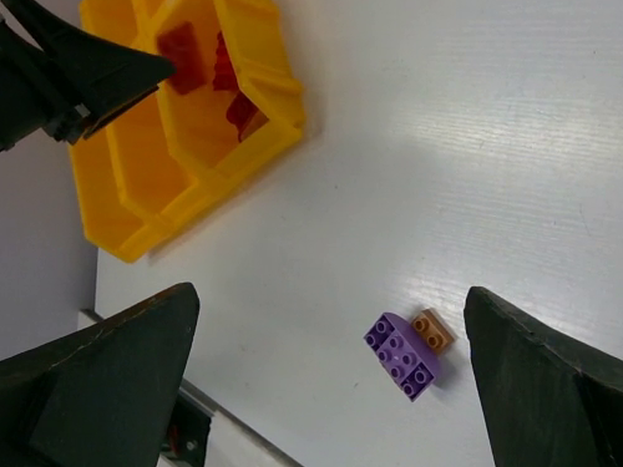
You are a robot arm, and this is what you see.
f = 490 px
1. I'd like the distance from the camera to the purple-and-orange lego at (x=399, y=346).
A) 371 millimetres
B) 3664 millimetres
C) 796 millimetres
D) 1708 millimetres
A
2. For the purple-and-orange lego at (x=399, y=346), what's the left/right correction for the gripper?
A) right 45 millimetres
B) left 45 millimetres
A
